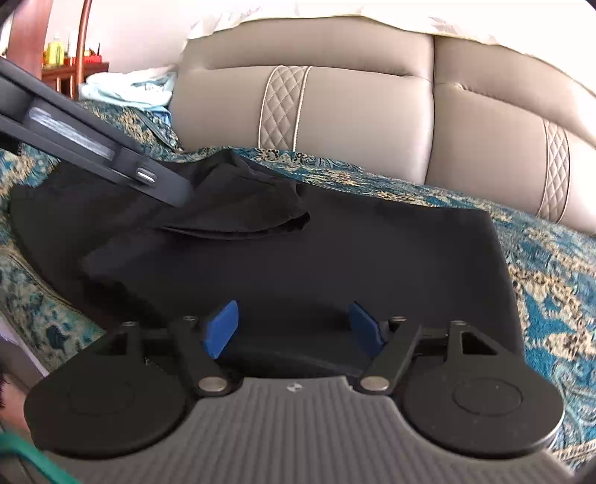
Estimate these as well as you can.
Given the surface at x=105, y=41 and the surface at x=225, y=27, return the one farther from the camera. surface at x=105, y=41
Camera-to-surface at x=497, y=184 range in millimetres? 480
How far is the surface at x=249, y=463 from where the picture was taken in millimetres? 34
Tell me the distance between the surface at x=105, y=41 and the surface at x=368, y=43. [millimetres] 1407
Judging from the image, how far is the surface at x=497, y=184 from the surface at x=265, y=39 in millimetres? 647
